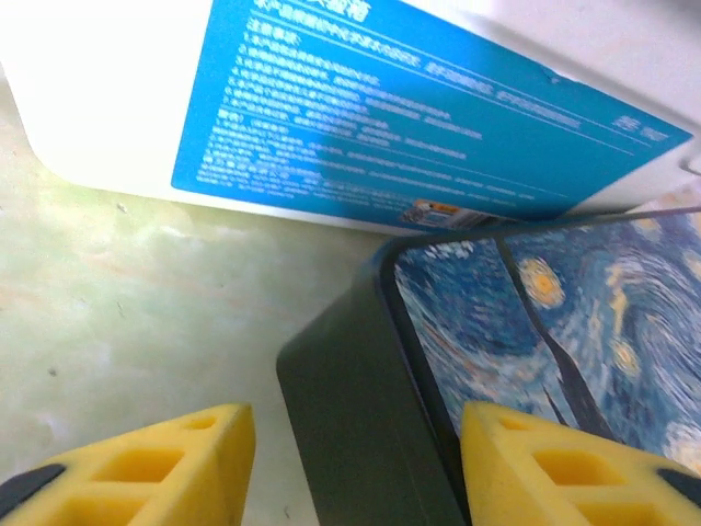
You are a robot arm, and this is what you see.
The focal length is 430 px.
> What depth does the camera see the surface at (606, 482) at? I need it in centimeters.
6.4
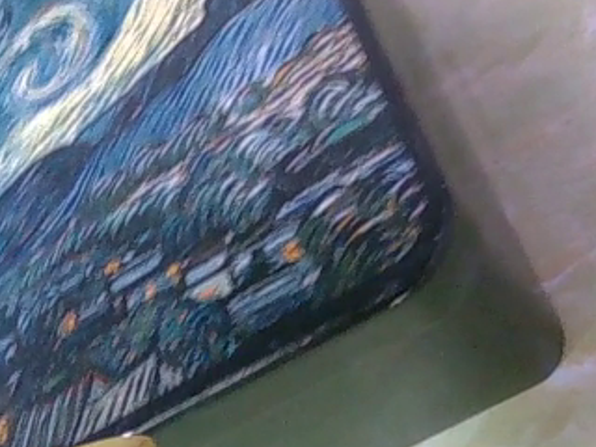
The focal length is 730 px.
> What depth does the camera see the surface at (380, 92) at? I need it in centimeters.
12.6
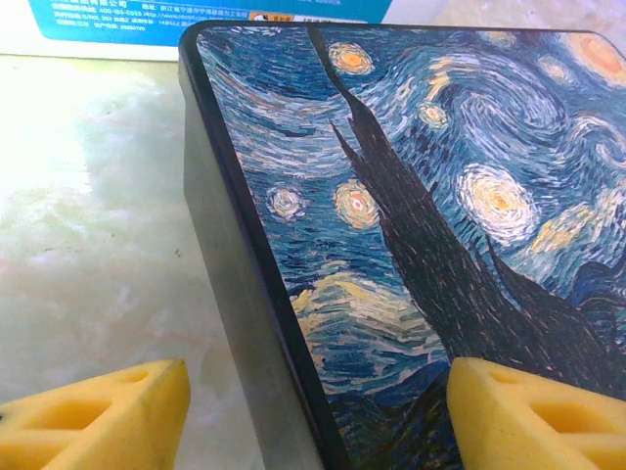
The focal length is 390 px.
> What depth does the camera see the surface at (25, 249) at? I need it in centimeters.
15.8
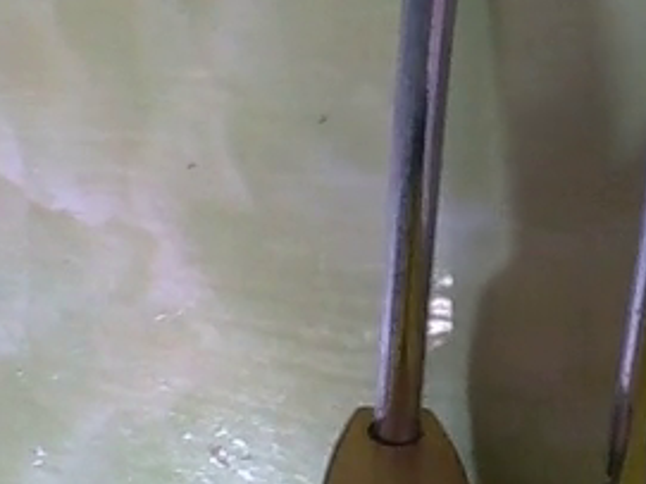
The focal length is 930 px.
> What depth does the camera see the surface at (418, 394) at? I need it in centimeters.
8.7
